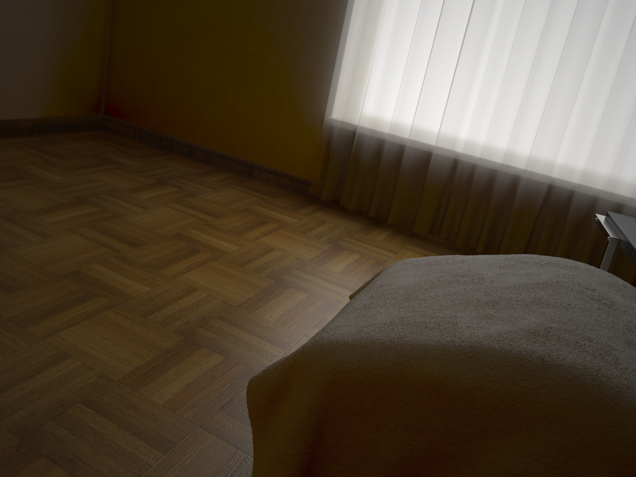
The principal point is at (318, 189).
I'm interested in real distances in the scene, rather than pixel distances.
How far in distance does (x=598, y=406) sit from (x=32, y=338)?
134 cm

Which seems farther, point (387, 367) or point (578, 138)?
point (578, 138)

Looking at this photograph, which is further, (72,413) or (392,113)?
(392,113)

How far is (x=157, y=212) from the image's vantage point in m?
2.49

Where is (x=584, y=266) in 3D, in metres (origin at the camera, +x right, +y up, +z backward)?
(0.62, -0.18, -1.28)

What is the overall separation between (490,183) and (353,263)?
809 mm

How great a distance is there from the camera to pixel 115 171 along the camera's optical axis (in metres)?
2.94

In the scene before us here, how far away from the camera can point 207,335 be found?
163 centimetres

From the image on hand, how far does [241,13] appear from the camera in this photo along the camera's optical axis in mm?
3150

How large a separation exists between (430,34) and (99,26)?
216 centimetres

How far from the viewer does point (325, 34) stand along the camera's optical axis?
2.95m

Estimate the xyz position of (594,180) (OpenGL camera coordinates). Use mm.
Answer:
(1216, 38, -2416)

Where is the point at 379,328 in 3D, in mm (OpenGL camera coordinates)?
(115, -259, -1020)

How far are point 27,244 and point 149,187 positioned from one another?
0.87 meters

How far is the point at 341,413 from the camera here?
986 millimetres

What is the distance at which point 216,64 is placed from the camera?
329cm

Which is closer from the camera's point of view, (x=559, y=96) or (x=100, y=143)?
(x=559, y=96)

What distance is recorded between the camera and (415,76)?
2.69 m

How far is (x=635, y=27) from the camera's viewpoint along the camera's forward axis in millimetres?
2240

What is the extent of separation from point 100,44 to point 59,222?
1.80 m

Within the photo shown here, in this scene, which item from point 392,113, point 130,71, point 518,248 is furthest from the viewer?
point 130,71

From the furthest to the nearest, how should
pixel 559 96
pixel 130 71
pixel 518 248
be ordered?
pixel 130 71 → pixel 518 248 → pixel 559 96

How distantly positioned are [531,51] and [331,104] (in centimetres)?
101
